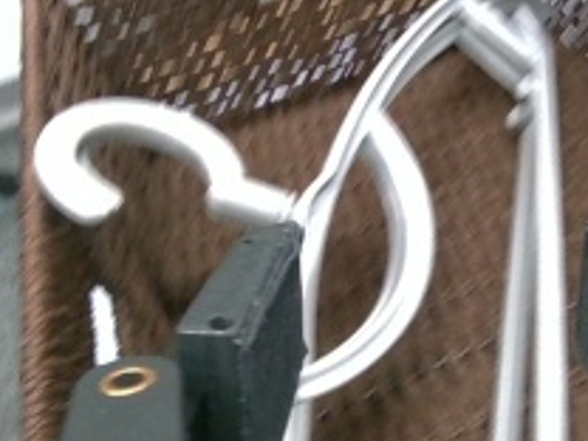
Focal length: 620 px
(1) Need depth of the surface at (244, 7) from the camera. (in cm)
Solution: It's roughly 32 centimetres from the lens.
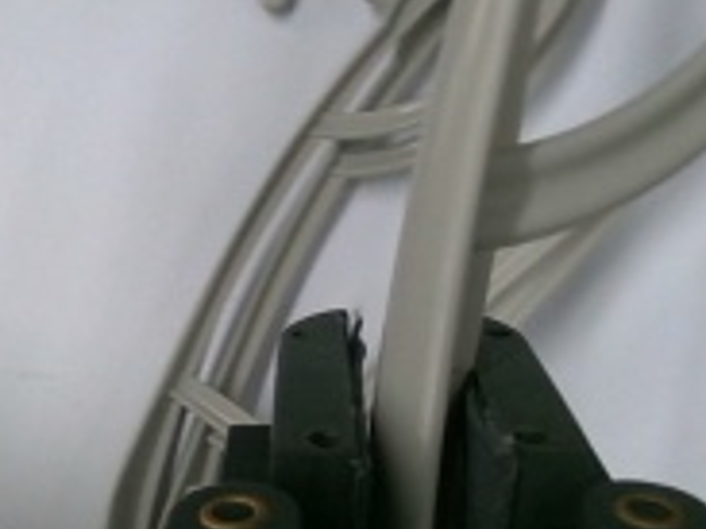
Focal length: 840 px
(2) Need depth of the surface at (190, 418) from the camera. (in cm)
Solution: It's roughly 28 centimetres from the lens.
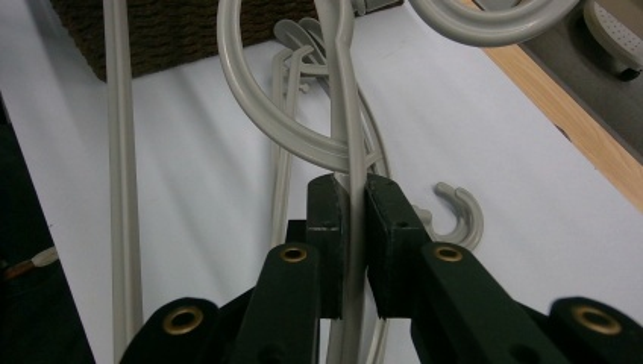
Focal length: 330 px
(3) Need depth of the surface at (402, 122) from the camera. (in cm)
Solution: It's roughly 35 centimetres from the lens.
